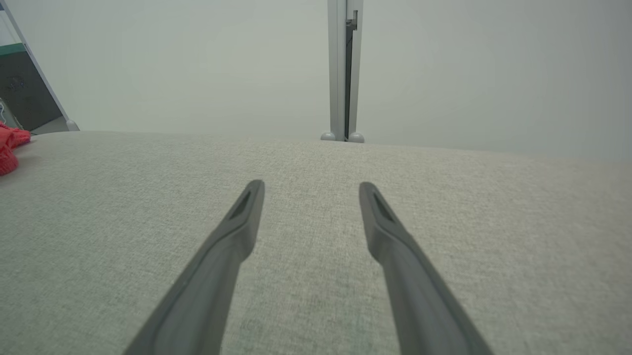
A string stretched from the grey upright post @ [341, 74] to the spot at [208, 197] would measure 0.420 meters.
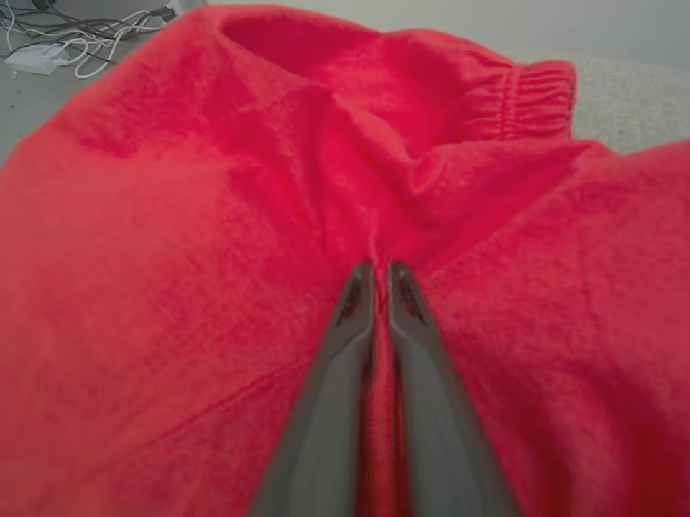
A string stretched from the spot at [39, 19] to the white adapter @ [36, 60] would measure 0.227 meters.
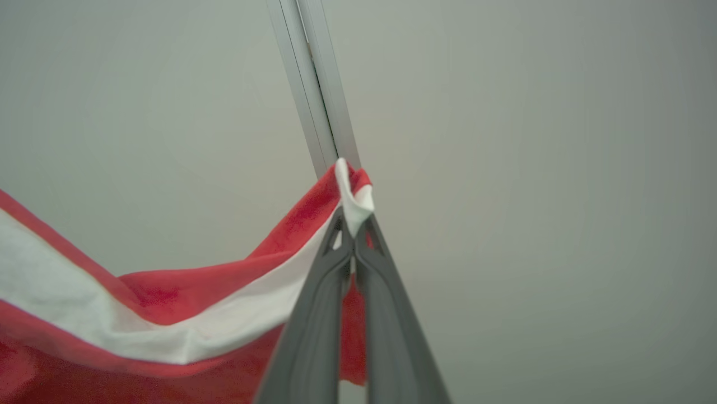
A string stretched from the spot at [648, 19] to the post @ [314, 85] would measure 0.385 meters.
